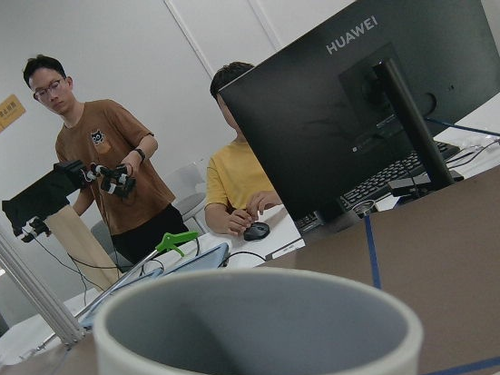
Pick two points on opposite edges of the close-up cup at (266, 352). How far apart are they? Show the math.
Actual span ~ 7.8 cm
Endpoints: (97, 352), (419, 352)
Apparent span = 419 - 97 = 322 px
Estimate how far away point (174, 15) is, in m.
2.538
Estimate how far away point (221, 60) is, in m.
2.594
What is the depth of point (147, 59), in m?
2.679
